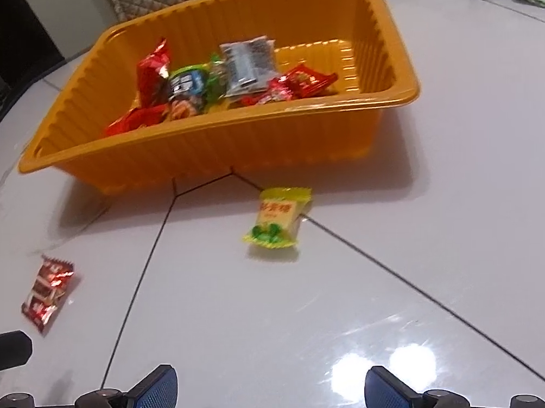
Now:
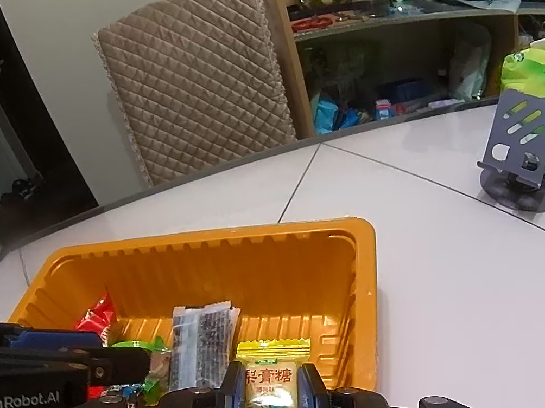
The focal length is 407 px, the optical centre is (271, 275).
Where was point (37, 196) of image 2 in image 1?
hidden
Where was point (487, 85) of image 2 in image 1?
out of view
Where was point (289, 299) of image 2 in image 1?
[311, 30]
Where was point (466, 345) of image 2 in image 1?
[448, 52]
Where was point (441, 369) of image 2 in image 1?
[433, 62]
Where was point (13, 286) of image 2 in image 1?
[46, 99]
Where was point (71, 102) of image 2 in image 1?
out of view
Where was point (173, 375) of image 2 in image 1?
[231, 72]
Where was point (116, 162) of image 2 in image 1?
hidden
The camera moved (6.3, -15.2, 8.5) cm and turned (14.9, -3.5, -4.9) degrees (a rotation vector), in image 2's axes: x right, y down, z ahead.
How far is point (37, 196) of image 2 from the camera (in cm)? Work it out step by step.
In image 1: hidden, so can't triangulate
Estimated depth: about 254.9 cm
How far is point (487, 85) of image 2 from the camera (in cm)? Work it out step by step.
In image 1: out of view, so can't triangulate
Estimated depth: about 95.8 cm
